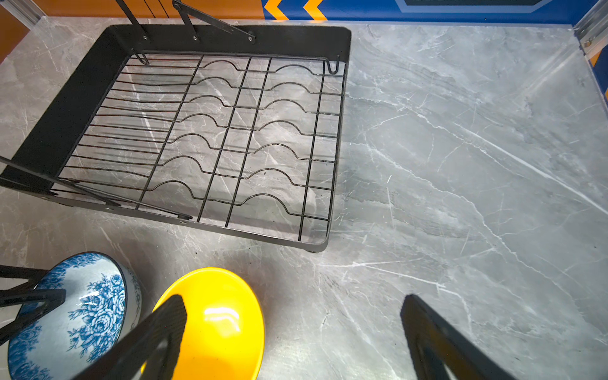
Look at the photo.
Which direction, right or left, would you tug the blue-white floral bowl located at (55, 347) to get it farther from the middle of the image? left
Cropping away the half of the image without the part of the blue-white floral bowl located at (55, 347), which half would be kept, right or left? left
